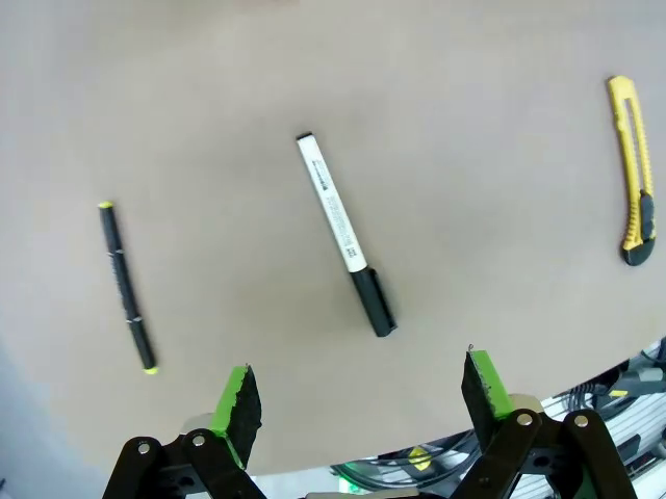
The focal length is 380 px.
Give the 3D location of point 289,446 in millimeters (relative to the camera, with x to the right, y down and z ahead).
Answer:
(-36, 163, 288)

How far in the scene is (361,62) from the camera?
19.9cm

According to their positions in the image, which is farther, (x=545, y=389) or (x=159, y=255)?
(x=545, y=389)

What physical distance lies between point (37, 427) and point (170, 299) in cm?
28.7

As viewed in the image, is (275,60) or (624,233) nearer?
(275,60)

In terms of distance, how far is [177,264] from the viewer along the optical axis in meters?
0.237

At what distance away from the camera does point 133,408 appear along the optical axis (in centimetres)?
28.0

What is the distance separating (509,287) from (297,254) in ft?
0.482

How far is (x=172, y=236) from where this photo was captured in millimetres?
231

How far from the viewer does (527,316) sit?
0.249 metres

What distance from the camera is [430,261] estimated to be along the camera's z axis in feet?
0.774

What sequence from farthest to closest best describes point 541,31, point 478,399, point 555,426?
point 541,31 → point 478,399 → point 555,426

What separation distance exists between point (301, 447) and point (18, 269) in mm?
288

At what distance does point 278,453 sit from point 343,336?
0.441ft

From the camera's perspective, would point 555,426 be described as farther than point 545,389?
No

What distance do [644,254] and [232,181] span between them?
31.1 cm

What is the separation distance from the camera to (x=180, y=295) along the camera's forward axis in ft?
0.800

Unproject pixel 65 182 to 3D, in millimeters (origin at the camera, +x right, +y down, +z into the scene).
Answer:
(-191, -51, 219)

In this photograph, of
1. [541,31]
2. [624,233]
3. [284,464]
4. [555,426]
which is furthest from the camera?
[284,464]

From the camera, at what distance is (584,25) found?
0.601 feet

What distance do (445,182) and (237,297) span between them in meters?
0.153

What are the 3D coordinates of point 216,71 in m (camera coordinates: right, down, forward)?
(-0.069, -0.109, 0.199)

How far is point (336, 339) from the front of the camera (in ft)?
0.831
